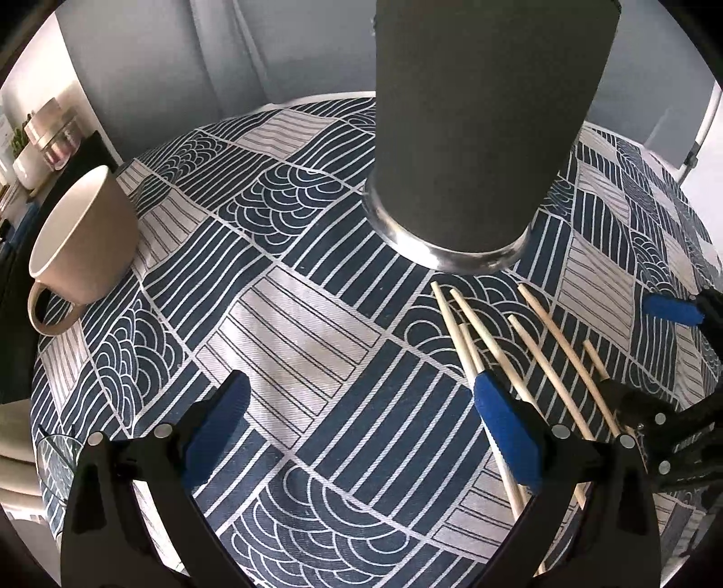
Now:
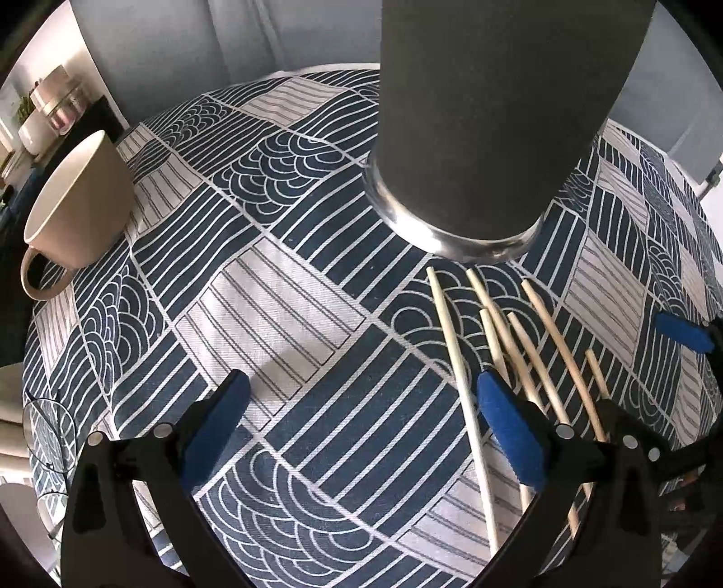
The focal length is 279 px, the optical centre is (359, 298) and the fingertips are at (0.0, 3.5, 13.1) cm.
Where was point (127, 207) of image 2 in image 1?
[133, 242]
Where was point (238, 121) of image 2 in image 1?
[235, 155]
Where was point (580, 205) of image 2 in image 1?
[564, 209]
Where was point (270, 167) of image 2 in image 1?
[274, 199]
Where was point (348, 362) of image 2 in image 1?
[369, 376]
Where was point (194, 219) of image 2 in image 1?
[204, 252]
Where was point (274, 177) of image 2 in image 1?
[279, 209]
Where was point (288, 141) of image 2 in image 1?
[288, 173]
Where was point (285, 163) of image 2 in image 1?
[287, 194]
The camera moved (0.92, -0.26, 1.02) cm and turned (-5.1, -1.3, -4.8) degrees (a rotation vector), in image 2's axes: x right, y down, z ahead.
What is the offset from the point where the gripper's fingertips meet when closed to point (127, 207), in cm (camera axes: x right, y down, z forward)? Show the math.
Same point in image 1: (133, 242)
Lens distortion: too large to triangulate
Depth ≈ 14.5 cm
Right of the camera ≈ -17.3 cm
Down from the camera ≈ -6.8 cm
From the fingertips = (right, down, depth) − fingertips = (-17.3, -6.8, 14.5) − (0.0, 3.5, 13.1) = (-17.3, -10.3, 1.4) cm
Would closing now pinch that exact spot? no
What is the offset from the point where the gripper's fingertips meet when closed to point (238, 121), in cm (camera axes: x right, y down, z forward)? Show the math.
Same point in image 1: (235, 155)
Lens distortion: too large to triangulate
Depth ≈ 18.6 cm
Right of the camera ≈ -10.3 cm
Down from the camera ≈ -15.0 cm
From the fingertips = (right, down, depth) − fingertips = (-10.3, -15.0, 18.6) − (0.0, 3.5, 13.1) = (-10.3, -18.5, 5.5) cm
Would closing now pinch that exact spot? no
